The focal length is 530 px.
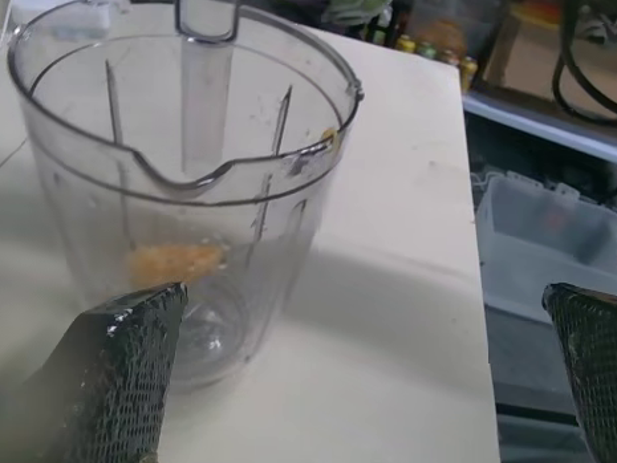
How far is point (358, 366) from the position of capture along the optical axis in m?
0.322

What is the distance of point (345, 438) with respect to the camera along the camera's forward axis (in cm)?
28.7

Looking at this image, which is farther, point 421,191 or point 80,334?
point 421,191

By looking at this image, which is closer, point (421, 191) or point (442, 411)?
point (442, 411)

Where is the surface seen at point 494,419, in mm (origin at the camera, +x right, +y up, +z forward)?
(116, -117, 316)

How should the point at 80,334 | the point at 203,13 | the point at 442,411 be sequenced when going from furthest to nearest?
the point at 442,411, the point at 203,13, the point at 80,334

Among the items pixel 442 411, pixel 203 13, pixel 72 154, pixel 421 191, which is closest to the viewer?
pixel 72 154

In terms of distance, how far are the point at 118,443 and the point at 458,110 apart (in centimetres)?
61.9

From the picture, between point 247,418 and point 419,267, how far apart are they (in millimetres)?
185

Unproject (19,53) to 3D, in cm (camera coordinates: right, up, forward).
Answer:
(-9.7, 5.9, 17.8)

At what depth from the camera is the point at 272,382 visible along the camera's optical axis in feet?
0.995

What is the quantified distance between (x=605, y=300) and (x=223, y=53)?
212 millimetres

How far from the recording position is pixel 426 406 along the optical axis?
0.312 metres

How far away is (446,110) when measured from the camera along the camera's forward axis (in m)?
0.618

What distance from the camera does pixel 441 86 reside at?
2.181 ft

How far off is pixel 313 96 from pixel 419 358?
0.191 metres

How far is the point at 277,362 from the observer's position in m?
0.313

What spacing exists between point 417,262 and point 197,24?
243 mm

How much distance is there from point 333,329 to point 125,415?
0.276m

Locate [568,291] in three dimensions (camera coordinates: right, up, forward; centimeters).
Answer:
(4.8, -1.1, 9.4)

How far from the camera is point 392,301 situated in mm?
369

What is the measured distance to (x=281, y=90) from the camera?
0.247 metres

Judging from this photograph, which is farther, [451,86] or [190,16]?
[451,86]
